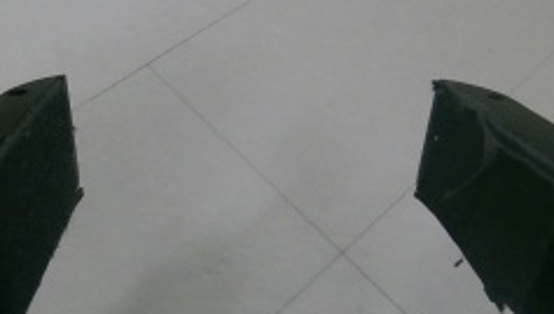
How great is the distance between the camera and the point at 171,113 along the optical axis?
0.546ft

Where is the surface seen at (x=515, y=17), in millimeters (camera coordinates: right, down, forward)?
(90, -53, 207)

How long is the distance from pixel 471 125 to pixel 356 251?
0.06 m

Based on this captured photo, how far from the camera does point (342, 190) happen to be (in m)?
0.16

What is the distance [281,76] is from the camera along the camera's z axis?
0.18m

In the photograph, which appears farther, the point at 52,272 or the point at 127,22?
the point at 127,22

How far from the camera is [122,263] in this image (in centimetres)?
13.8

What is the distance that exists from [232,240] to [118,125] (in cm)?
5.4

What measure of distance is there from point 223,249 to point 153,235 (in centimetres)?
2.1

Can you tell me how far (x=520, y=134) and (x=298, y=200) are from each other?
78 mm

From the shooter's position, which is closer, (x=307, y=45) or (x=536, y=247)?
(x=536, y=247)

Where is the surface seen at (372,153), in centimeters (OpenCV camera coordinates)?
(3.0, -0.1, 16.6)

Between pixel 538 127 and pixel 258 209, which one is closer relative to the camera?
pixel 538 127

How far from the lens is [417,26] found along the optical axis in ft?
0.65

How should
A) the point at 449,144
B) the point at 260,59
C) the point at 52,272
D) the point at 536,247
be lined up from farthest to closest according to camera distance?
the point at 260,59 → the point at 52,272 → the point at 449,144 → the point at 536,247

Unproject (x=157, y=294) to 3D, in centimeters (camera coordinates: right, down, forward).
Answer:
(-3.3, 3.7, 13.5)

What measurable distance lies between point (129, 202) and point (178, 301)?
0.03 m

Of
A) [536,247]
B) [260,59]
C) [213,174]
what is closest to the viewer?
[536,247]

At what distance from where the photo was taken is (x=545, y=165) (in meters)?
0.08

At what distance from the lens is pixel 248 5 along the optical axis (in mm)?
197

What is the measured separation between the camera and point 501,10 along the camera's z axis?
8.19 inches

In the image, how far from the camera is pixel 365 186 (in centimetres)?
16.0

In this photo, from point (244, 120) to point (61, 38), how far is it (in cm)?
7.6
